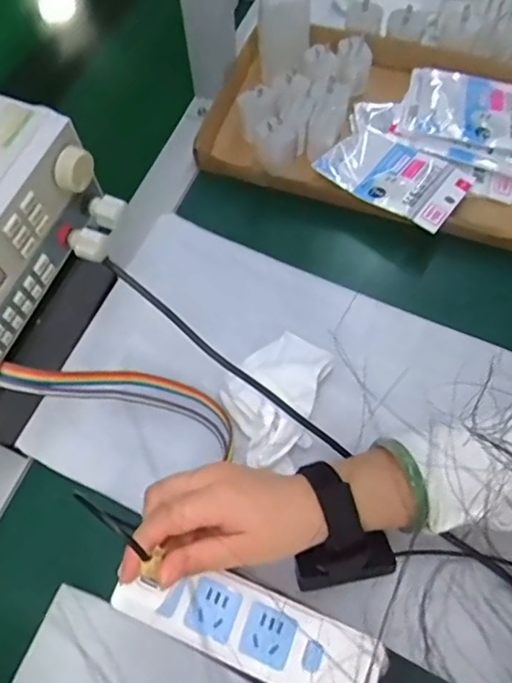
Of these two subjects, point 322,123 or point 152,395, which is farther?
point 322,123

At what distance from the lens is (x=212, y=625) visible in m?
0.401

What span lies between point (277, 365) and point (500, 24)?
18.33 inches

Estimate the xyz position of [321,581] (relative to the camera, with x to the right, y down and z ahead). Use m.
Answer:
(0.047, 0.173, 0.412)

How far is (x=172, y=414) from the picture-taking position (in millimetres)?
474

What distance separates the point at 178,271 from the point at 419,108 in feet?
1.005

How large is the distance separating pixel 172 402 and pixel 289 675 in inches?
8.44

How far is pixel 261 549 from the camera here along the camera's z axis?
0.365 meters

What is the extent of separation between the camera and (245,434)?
18.71 inches

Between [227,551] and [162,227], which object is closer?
[227,551]

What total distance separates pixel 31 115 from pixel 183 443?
27.9 centimetres

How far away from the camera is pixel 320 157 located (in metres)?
0.553

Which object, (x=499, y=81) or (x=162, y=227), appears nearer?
(x=162, y=227)

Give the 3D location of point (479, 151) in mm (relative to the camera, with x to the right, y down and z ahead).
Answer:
(227, -193, 565)

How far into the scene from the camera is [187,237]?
541 mm

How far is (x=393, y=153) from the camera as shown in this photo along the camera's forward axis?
1.870ft

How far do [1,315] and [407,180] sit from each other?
0.397 meters

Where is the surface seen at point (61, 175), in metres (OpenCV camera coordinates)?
(-0.132, -0.112, 0.365)

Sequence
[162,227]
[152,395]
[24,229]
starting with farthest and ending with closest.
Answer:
[162,227] → [152,395] → [24,229]

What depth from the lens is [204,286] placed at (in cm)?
53.2

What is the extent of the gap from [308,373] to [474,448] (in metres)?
0.139

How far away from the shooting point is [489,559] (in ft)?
1.411

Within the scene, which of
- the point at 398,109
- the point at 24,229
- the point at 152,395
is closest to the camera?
the point at 24,229
